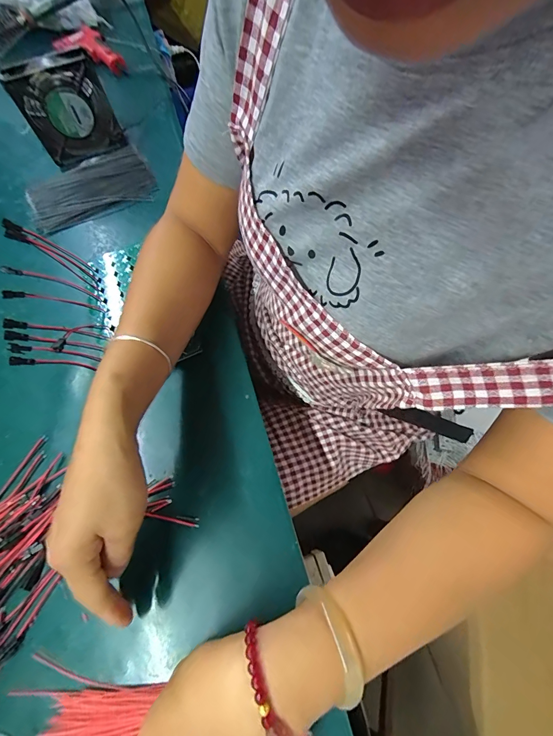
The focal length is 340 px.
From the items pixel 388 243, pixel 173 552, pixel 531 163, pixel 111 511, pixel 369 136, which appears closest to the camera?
pixel 531 163

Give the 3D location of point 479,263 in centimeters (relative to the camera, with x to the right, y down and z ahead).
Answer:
(10.4, -5.4, 17.5)

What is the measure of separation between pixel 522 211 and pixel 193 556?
1.104 feet

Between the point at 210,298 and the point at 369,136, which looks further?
the point at 210,298

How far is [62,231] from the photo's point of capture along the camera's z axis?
1.640 feet

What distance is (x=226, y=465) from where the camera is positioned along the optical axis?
1.109 ft

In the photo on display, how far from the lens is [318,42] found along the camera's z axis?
179 mm

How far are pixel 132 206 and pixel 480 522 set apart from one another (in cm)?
57.5

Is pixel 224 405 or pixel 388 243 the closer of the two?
pixel 388 243

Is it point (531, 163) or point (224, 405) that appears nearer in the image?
point (531, 163)

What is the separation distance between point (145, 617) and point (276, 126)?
1.284 feet

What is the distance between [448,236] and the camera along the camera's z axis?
0.577 feet

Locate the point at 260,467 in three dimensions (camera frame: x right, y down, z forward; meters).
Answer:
(-0.016, 0.097, 0.334)

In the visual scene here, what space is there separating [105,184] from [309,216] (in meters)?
0.45

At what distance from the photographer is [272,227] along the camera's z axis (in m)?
0.24

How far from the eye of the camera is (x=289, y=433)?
1.467 feet

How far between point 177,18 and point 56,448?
4.793 ft

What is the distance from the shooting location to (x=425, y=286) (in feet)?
0.64

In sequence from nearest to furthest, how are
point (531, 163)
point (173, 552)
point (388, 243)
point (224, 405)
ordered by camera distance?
point (531, 163)
point (388, 243)
point (173, 552)
point (224, 405)

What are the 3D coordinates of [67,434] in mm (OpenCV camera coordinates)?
(-220, 70, 360)

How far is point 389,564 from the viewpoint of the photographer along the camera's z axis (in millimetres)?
224

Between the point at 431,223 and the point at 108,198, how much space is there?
511 mm

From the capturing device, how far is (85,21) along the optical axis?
2.298 feet
